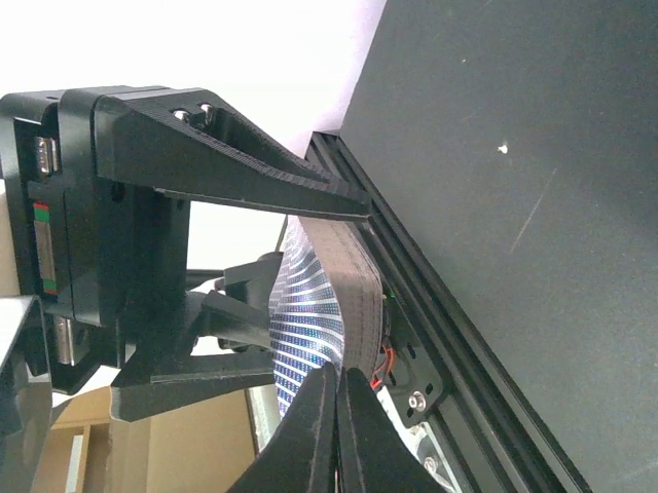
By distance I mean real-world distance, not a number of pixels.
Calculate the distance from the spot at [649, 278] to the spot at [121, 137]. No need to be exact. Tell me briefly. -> 23 centimeters
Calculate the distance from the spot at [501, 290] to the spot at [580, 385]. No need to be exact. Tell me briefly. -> 7 centimeters
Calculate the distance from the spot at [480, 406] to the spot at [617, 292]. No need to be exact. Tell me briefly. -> 13 centimeters
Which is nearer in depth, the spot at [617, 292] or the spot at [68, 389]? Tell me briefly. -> Closer: the spot at [68, 389]
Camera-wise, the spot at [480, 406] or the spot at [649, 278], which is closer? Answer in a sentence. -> The spot at [649, 278] is nearer.
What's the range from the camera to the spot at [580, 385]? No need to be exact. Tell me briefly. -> 22 centimeters.
